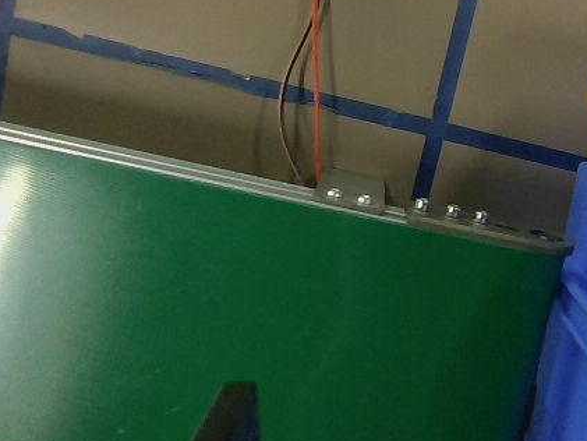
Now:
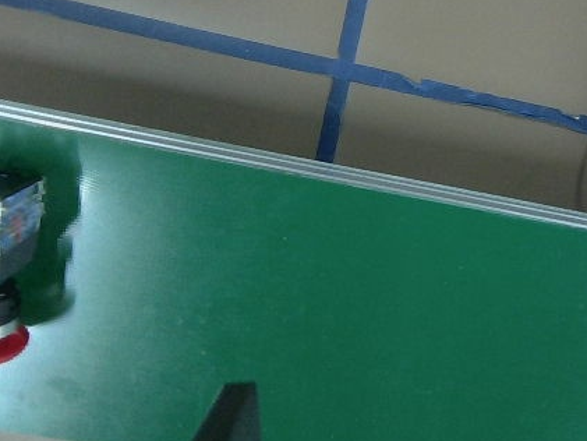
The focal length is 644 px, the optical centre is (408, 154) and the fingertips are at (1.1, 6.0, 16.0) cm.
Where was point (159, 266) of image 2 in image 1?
out of view
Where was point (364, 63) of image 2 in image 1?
[24, 17]
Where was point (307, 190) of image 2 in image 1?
out of view
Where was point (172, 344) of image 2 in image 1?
out of view
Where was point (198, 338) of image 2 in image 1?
out of view
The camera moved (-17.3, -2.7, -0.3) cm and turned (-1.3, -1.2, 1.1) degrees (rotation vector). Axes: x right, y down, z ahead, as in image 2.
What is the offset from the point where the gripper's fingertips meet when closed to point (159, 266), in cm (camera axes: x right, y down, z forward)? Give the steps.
Same point in image 1: out of view, so can't triangulate
Depth ≈ 28.8 cm
Right of the camera = (x − centre x) × depth ÷ focal length = (159 − 408) × 28.8 ÷ 644 = -11.1 cm
Down from the camera = (y − centre y) × depth ÷ focal length = (266 − 154) × 28.8 ÷ 644 = 5.0 cm
From the fingertips = (right, down, depth) − fingertips = (-11.1, 5.0, 28.8) − (1.1, 6.0, 16.0) = (-12.2, -1.0, 12.8) cm
Would the fingertips close on that exact spot? no
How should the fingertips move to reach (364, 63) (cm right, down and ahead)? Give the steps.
Same point in image 1: (24, 17)
Lens distortion: small
Without the rotation = (24, 17) rotated by (1.3, 1.2, -1.1) degrees = (38, 11)
Shift in x = 38 − 364 = -326 px
Pixels from centre = 38 − 408 = -370 px
Depth = (focal length × move right − pixels from centre × move ahead) ÷ shift = (644 × (-17.3) − (-370) × (-0.3)) ÷ (-326) = (-11141.2 − 111) ÷ (-326) = -11252.2 ÷ (-326) = 34.5 cm
Right of the camera = (x − centre x) × depth ÷ focal length = (364 − 408) × 34.5 ÷ 644 = -2.4 cm
Down from the camera = (y − centre y) × depth ÷ focal length = (63 − 154) × 34.5 ÷ 644 = -4.9 cm
From the fingertips = (right, down, depth) − fingertips = (-2.4, -4.9, 34.5) − (1.1, 6.0, 16.0) = (-3.5, -10.9, 18.5) cm
Would the fingertips close on that exact spot? no
